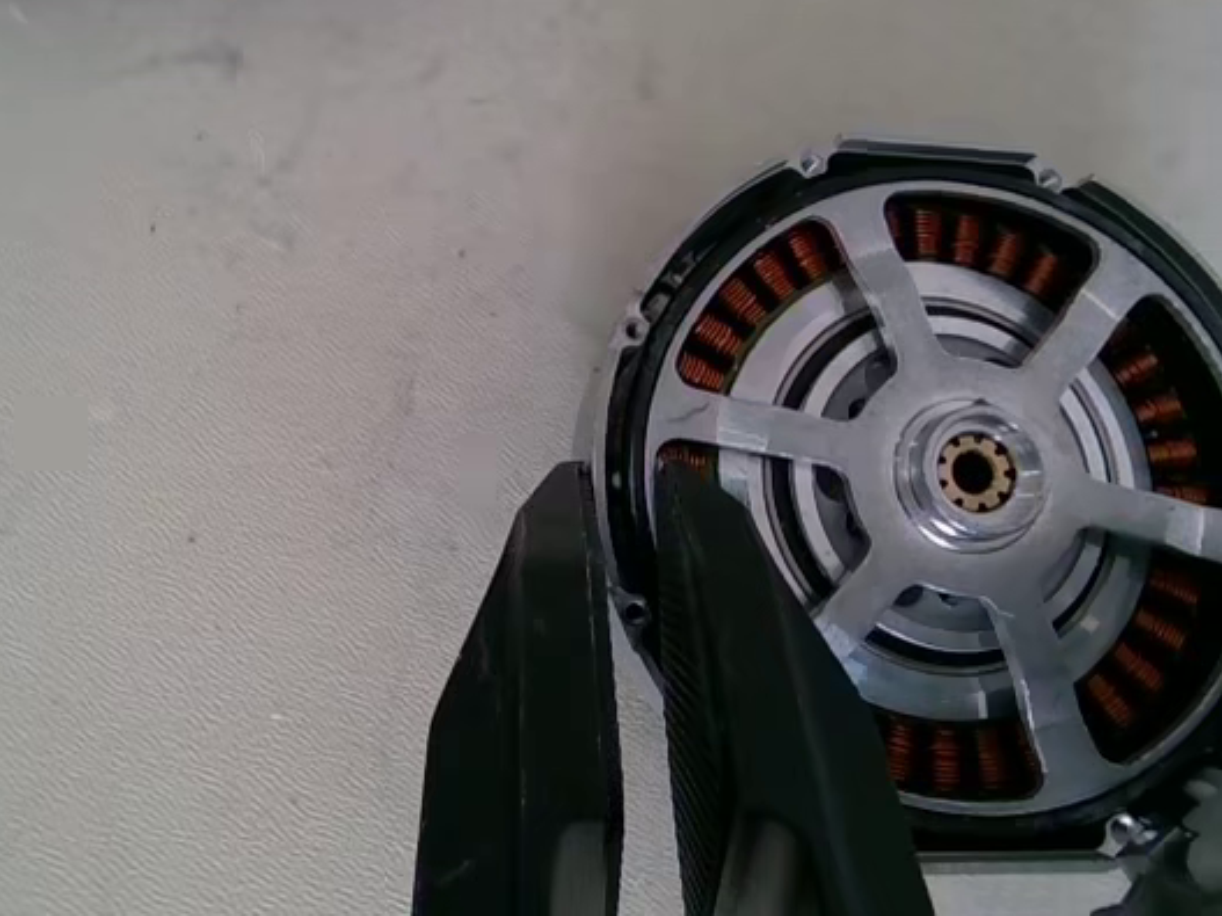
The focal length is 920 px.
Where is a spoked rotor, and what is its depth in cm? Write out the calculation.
Location: (975, 476)
Endpoints: (923, 823), (940, 153)
Size in the image = √((940 − 923)² + (823 − 153)²) = 670 px
Real size ≈ 7.6 cm
Distance = focal length × real size ÷ size in the image = 920 × 7.6 ÷ 670 = 10.4 cm
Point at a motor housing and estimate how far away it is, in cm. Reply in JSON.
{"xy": [766, 300], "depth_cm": 11.1}
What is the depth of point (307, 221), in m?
0.157
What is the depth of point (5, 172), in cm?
15.8
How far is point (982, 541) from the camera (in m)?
0.099
